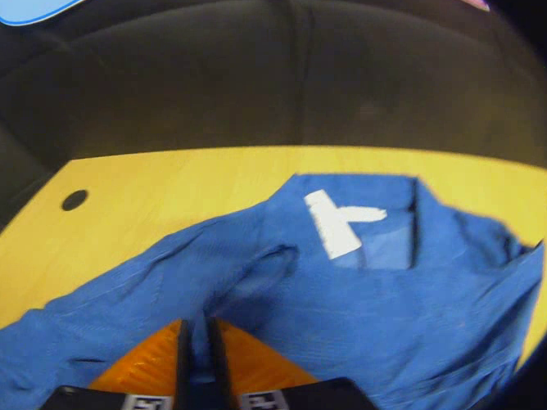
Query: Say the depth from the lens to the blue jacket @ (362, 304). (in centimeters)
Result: 18.8 centimeters
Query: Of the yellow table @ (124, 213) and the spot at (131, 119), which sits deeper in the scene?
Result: the spot at (131, 119)
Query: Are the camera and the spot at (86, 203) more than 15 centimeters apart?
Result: yes
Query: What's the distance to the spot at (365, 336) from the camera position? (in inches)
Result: 6.5 inches
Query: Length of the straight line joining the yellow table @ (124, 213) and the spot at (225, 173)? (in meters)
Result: 0.153 meters
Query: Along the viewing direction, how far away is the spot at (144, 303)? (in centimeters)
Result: 20.5 centimeters
